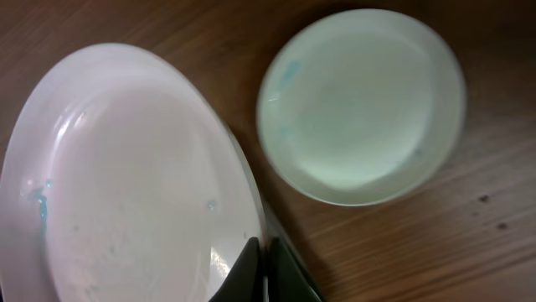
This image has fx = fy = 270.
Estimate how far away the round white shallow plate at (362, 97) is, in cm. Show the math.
Actual span ≈ 20.1 cm
Opposite edges: (258, 107), (463, 107)
Span in pixels = 463 − 258 = 205 px
Distance from the camera = focal length × actual span / span in pixels = 270 × 20.1 / 205 = 26.5 cm
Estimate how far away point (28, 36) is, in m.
0.287
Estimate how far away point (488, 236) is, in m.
0.299
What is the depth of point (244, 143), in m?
0.296
